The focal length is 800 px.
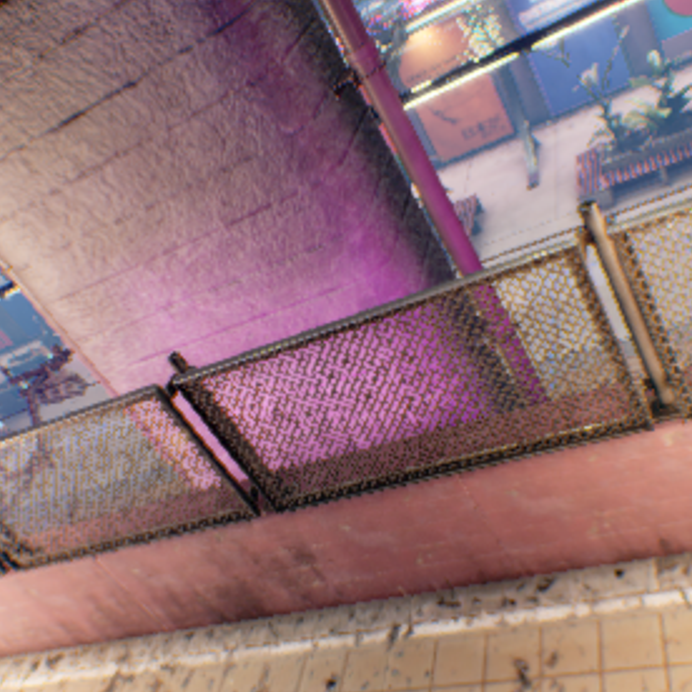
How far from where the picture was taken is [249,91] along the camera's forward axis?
17.5 feet

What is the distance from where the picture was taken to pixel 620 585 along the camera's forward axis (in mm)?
4791

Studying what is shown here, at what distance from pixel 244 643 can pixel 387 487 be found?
209 centimetres

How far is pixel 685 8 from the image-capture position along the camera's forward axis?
23956 millimetres

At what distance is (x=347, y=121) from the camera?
6.06 metres

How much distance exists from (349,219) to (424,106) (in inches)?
888

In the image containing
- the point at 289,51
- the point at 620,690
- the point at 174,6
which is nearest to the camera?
the point at 620,690

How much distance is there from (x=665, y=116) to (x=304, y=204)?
16.9 m

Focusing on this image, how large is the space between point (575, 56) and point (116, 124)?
22.7 metres

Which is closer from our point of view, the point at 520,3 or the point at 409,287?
the point at 409,287

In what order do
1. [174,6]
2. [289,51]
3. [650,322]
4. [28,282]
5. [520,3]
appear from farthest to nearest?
[520,3], [28,282], [289,51], [174,6], [650,322]

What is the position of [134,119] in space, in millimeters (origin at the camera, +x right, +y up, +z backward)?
(-1476, 1558, -5576)

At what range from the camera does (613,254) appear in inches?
151

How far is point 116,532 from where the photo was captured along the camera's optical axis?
570 cm

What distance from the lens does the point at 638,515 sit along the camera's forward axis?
15.2ft

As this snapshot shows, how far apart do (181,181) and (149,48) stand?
3.05 ft

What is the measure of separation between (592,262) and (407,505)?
15488 millimetres

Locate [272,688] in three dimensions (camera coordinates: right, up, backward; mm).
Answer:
(-527, -2402, -5503)

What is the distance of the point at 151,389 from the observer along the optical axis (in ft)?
15.4

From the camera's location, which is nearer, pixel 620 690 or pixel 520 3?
pixel 620 690

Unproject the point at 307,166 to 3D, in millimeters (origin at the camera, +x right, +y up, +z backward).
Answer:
(-280, 1229, -5602)

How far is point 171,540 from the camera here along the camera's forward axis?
5699mm

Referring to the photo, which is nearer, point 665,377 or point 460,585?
point 665,377
